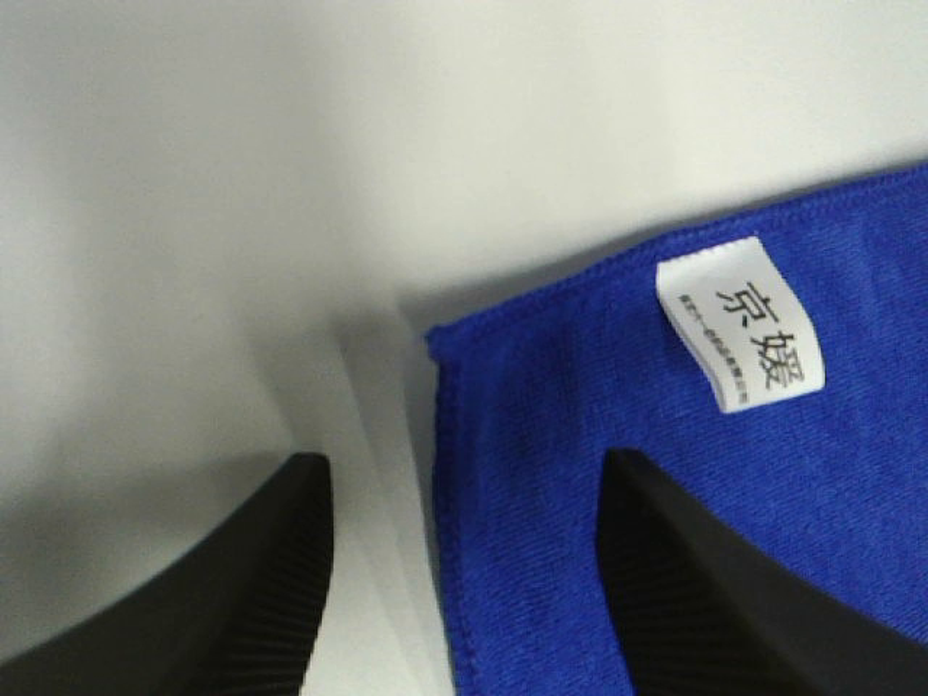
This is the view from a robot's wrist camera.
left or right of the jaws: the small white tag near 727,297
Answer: right
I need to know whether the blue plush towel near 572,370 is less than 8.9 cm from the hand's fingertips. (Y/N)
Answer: Y
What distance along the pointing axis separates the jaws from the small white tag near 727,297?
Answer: 1.4 in
